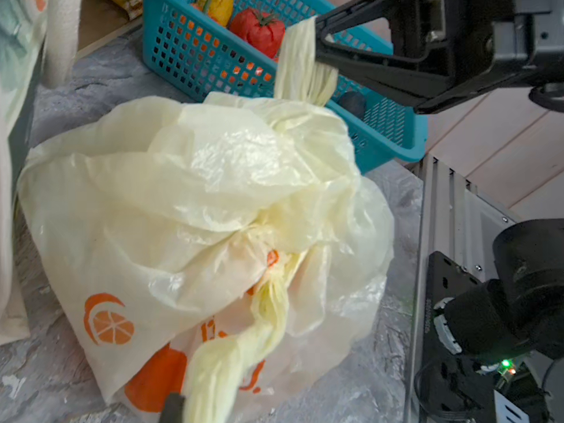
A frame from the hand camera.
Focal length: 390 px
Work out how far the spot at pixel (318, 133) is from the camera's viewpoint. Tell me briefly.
The z-distance from the camera to the spot at pixel (318, 133) is 6.8 in.

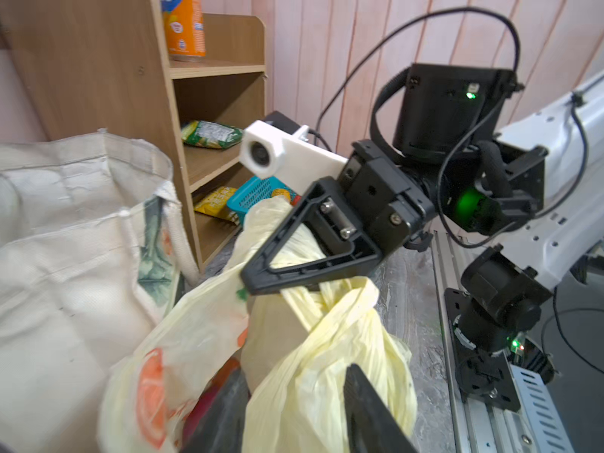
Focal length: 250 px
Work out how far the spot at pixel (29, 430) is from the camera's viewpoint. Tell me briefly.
The z-distance from the camera to the spot at pixel (29, 430) is 6.5 in.

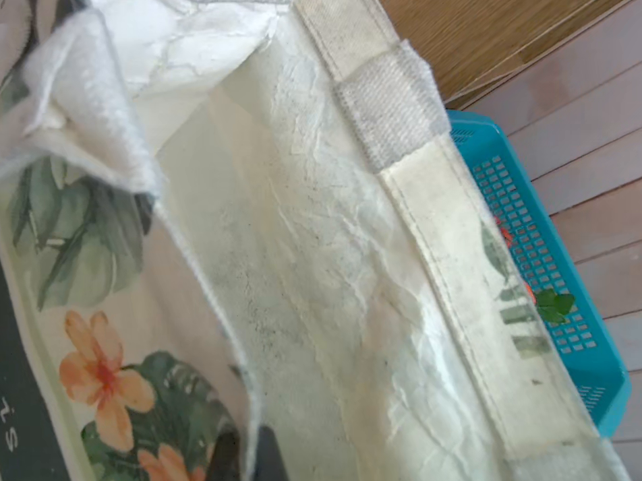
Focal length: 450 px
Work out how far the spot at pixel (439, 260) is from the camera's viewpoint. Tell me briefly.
The z-distance from the camera to the spot at pixel (439, 260) is 7.0 in.

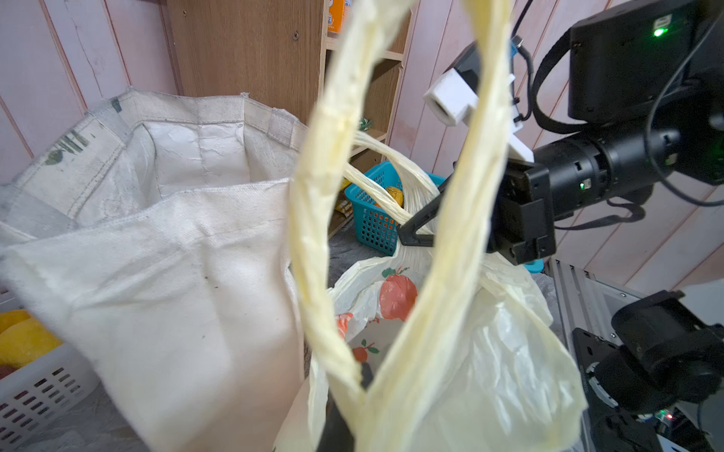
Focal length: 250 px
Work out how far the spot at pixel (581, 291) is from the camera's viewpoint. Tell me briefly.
The z-distance from the camera to the spot at pixel (581, 291) is 21.1 in.

